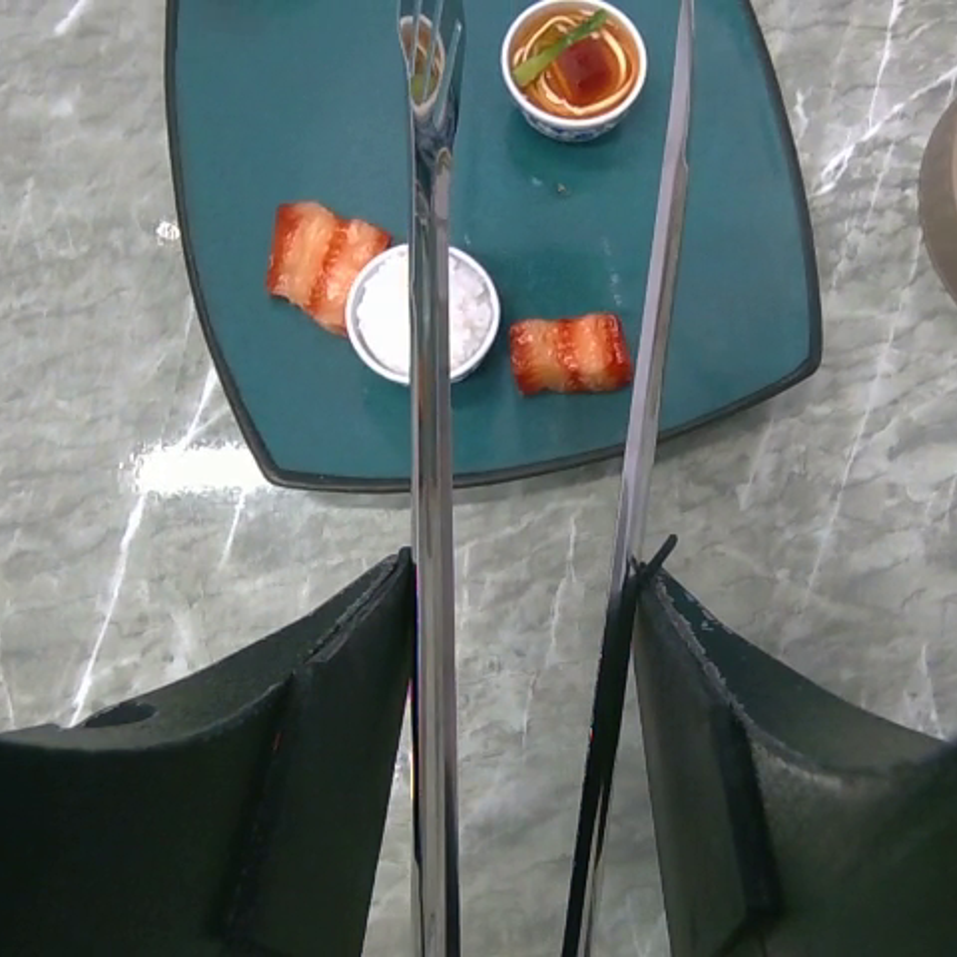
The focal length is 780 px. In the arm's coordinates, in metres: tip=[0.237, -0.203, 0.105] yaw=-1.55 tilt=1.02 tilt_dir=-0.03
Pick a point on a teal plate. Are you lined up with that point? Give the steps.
Teal plate: pixel (280, 120)
Where the gripper would land if lowered straight down: (510, 580)
Offset right in the image ~ -0.075 m
Offset up in the image ~ 0.140 m
Image right, in the arm's axes = (cos(yaw), sin(yaw)) = (cos(-1.55), sin(-1.55)) = (0.021, -1.000)
Image up, in the arm's axes = (-sin(yaw), cos(yaw)) = (1.000, 0.021)
Move = offset right * image right + offset up * image up = -0.075 * (0.021, -1.000) + 0.140 * (1.000, 0.021) = (0.138, 0.078) m
Goal = tip + move = (0.237, -0.203) + (0.138, 0.078) = (0.375, -0.125) m
Distance to move = sqrt(0.138**2 + 0.078**2) = 0.159 m
Lined up (within 0.02 m)? 0.159 >= 0.02, so no
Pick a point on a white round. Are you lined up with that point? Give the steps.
White round: pixel (395, 319)
Where the gripper would land if lowered straight down: (510, 580)
Offset right in the image ~ -0.035 m
Offset up in the image ~ 0.072 m
Image right, in the arm's axes = (cos(yaw), sin(yaw)) = (cos(-1.55), sin(-1.55)) = (0.021, -1.000)
Image up, in the arm's axes = (-sin(yaw), cos(yaw)) = (1.000, 0.021)
Move = offset right * image right + offset up * image up = -0.035 * (0.021, -1.000) + 0.072 * (1.000, 0.021) = (0.071, 0.037) m
Goal = tip + move = (0.237, -0.203) + (0.071, 0.037) = (0.308, -0.166) m
Distance to move = sqrt(0.071**2 + 0.037**2) = 0.080 m
Lined up (within 0.02 m)? 0.080 >= 0.02, so no
